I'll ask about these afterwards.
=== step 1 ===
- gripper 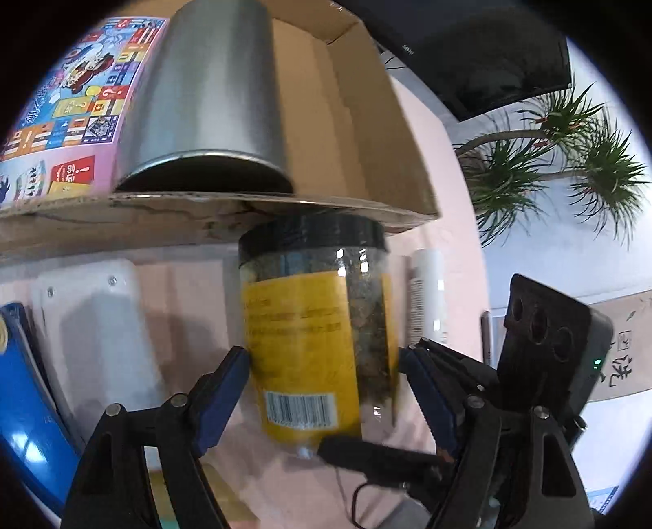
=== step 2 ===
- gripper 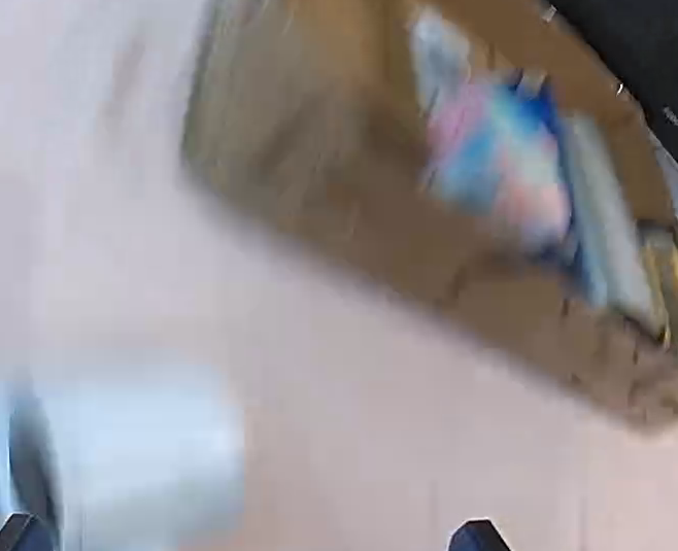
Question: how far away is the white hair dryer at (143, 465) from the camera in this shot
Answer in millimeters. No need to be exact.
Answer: Roughly 156 millimetres.

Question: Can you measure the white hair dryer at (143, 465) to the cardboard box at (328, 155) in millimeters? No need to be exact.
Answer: Roughly 140 millimetres.

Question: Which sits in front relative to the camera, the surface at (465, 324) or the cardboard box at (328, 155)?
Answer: The cardboard box at (328, 155).

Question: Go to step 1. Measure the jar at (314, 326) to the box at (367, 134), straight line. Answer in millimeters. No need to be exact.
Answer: Roughly 257 millimetres.

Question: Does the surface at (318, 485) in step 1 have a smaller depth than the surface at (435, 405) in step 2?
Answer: Yes.

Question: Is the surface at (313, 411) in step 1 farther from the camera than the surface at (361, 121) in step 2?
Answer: No.

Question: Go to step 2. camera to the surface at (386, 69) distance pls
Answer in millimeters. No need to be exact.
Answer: Roughly 330 millimetres.

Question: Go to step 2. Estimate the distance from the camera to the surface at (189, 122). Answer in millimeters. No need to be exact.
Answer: Roughly 291 millimetres.

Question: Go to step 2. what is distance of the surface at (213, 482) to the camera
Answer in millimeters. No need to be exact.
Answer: Roughly 170 millimetres.

